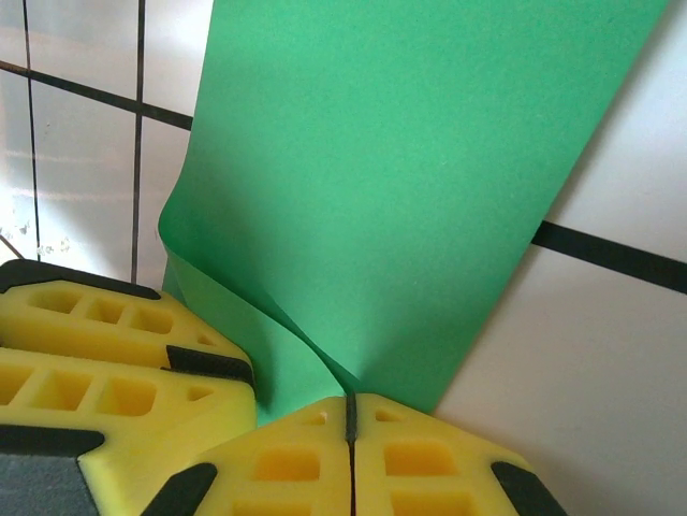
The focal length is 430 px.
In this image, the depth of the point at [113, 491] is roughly 75mm.
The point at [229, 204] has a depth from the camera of 114mm.
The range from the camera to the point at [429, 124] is 75mm.
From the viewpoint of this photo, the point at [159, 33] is 123mm away.
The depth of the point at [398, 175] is 81mm.
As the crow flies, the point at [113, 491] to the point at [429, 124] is 87mm.
